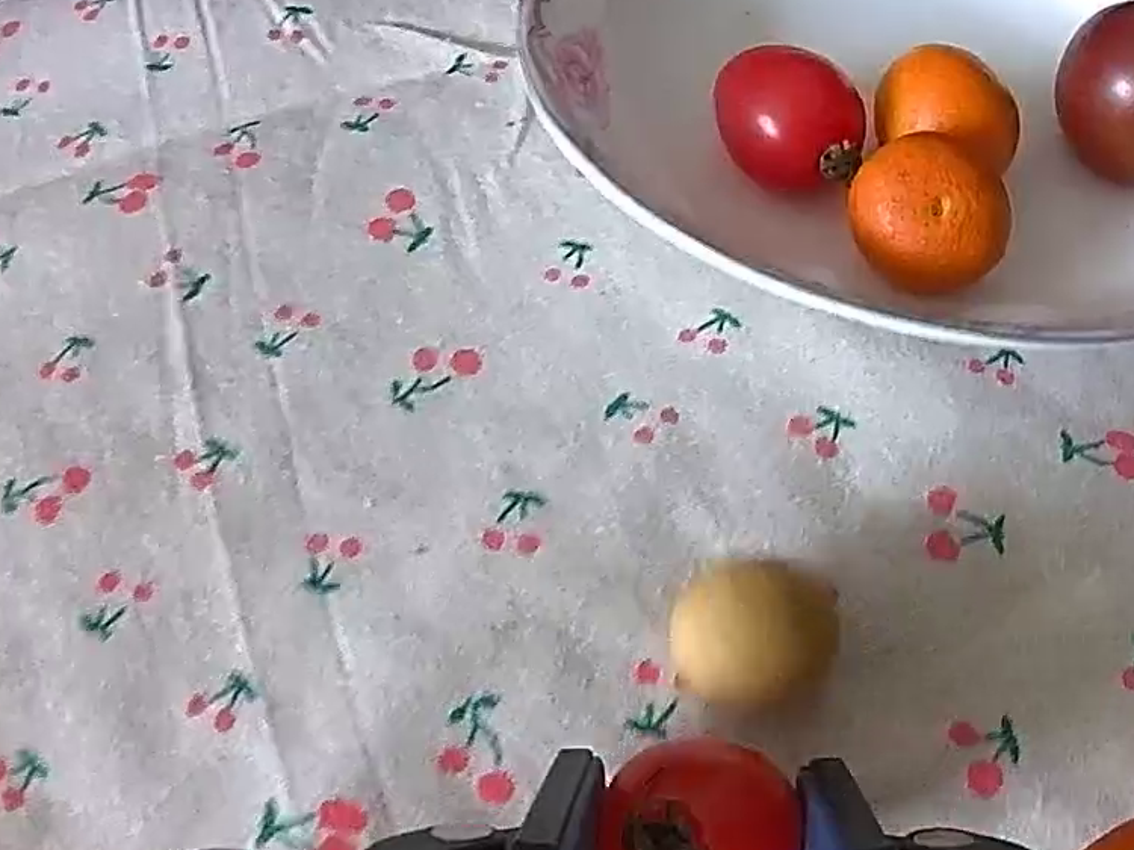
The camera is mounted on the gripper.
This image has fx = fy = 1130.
Is the width of the small glossy red tomato @ (786, 114) above 7 centimetres?
No.
Could you check which is nearer to the camera, the small glossy red tomato @ (786, 114) or the red oval tomato @ (694, 817)?
The red oval tomato.
